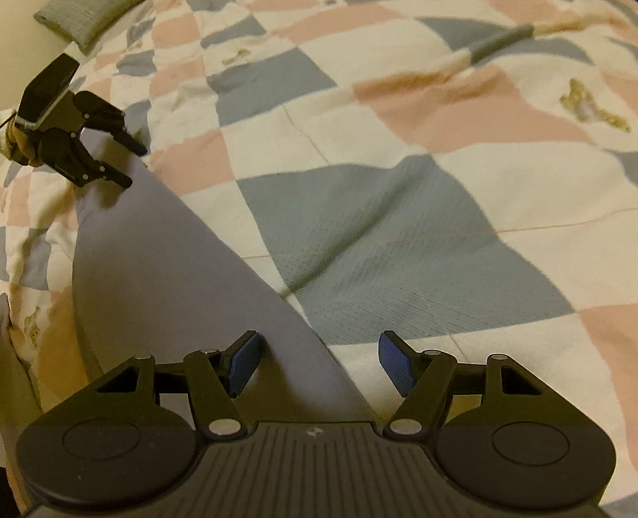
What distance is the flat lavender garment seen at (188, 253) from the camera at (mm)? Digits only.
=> 215
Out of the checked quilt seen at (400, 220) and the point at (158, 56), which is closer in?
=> checked quilt seen at (400, 220)
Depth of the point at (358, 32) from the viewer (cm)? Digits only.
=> 27.7
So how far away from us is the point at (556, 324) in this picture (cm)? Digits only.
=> 11.9
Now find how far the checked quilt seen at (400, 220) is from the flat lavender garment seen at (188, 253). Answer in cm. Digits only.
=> 15.3
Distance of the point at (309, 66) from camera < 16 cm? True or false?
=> False
